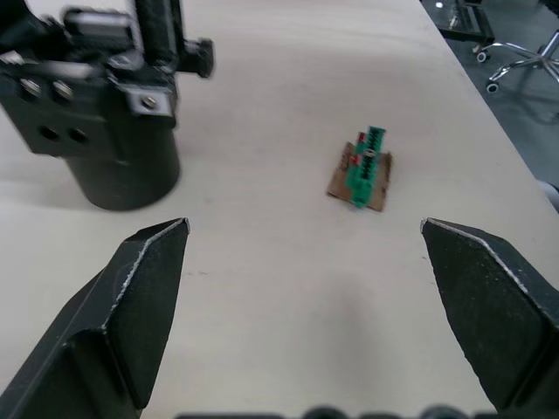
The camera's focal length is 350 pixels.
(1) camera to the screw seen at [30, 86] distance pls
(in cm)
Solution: 10.9 centimeters
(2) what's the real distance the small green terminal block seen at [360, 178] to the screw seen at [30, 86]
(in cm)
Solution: 12.8 centimeters
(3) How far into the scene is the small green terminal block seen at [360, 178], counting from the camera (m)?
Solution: 0.157 meters
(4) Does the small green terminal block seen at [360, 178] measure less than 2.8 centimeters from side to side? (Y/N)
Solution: Y
